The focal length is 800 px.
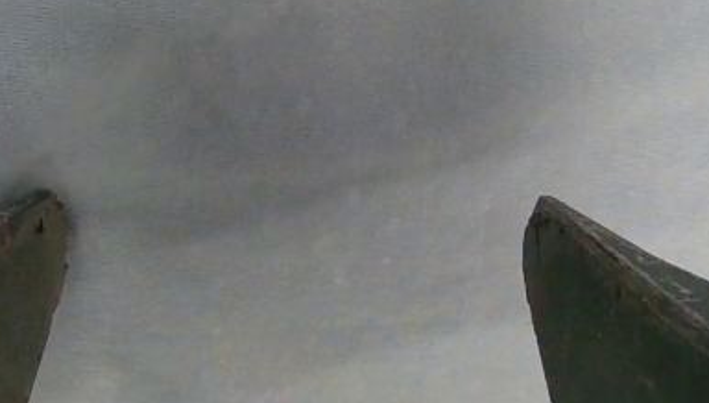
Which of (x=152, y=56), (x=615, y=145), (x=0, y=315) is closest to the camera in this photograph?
(x=0, y=315)

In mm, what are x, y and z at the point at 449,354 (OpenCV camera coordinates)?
(23, 37, 205)

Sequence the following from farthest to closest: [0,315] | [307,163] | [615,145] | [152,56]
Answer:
1. [615,145]
2. [307,163]
3. [152,56]
4. [0,315]

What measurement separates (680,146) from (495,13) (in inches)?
2.69

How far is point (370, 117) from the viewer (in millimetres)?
165

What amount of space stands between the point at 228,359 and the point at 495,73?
8.6 cm

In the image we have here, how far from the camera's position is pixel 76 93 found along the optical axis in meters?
0.140

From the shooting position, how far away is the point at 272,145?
0.523 ft

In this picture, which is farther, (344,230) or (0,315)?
(344,230)

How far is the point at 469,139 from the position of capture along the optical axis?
0.578 ft

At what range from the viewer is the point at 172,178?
6.11 inches

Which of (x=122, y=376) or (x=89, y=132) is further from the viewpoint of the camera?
(x=122, y=376)

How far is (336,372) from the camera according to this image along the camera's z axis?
0.195 m

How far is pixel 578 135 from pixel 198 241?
9.0 cm

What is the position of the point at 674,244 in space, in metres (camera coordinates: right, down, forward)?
(0.085, 0.011, 0.217)

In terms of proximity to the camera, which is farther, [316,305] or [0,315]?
[316,305]

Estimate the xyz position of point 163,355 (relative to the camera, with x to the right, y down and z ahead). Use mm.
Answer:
(-41, 33, 175)

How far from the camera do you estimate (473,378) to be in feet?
0.699

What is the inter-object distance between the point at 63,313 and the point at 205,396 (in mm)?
40

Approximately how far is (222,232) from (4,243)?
51 millimetres

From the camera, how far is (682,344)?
0.087 metres

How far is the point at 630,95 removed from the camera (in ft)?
0.613
